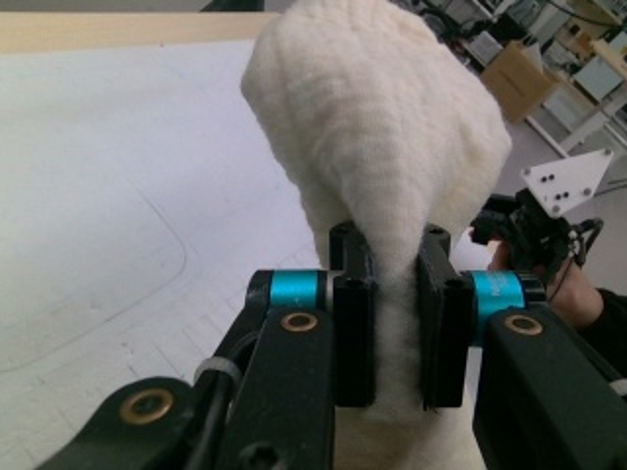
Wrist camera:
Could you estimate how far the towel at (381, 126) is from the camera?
I'd say 0.097 meters.
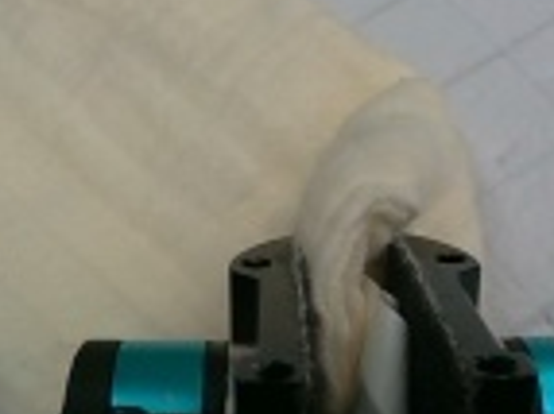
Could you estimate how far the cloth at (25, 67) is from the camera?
I'd say 0.145 meters.
